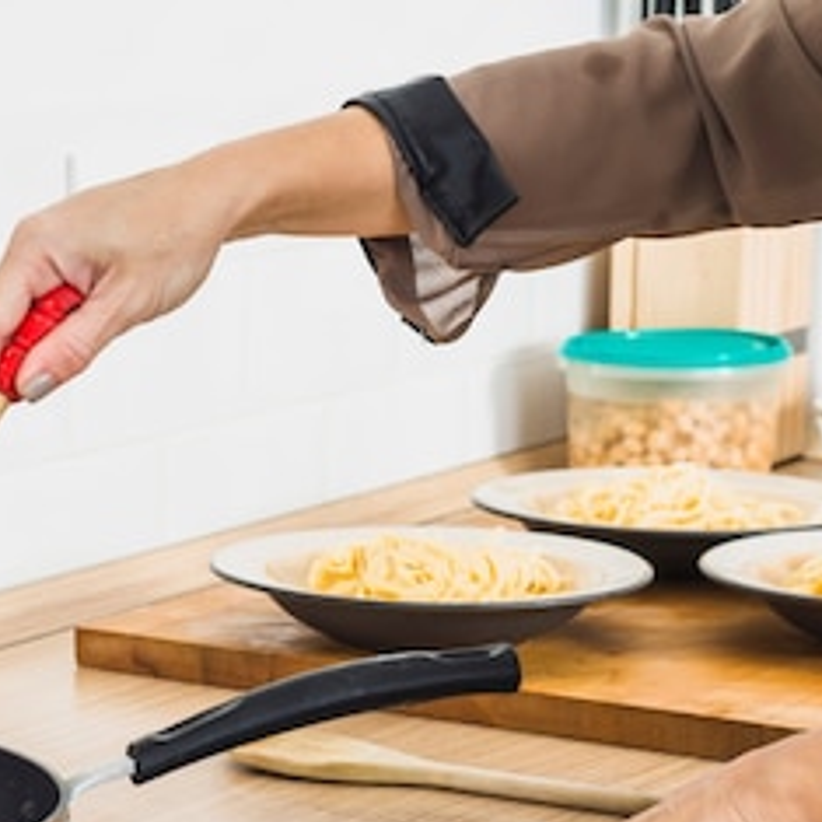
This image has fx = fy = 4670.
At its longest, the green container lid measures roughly 0.14 m.
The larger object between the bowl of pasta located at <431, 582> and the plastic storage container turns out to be the bowl of pasta.
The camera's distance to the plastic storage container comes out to 2.78 m.
